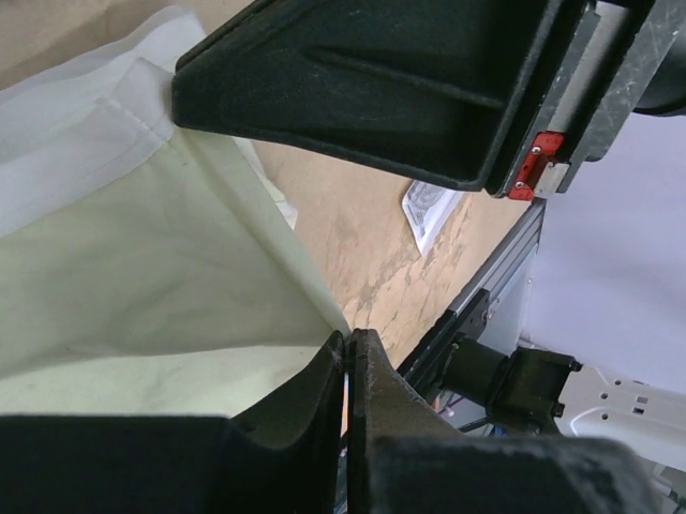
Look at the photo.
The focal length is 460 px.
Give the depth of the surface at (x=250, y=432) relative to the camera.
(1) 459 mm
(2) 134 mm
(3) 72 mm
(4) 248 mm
3
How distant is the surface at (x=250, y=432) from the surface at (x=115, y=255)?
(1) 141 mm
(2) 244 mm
1
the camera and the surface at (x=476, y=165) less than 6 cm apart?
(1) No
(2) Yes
1
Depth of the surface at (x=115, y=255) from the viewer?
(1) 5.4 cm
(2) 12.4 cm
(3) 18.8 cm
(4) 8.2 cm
3
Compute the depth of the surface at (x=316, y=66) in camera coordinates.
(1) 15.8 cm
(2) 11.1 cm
2
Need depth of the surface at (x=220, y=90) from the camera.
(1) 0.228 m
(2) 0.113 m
2
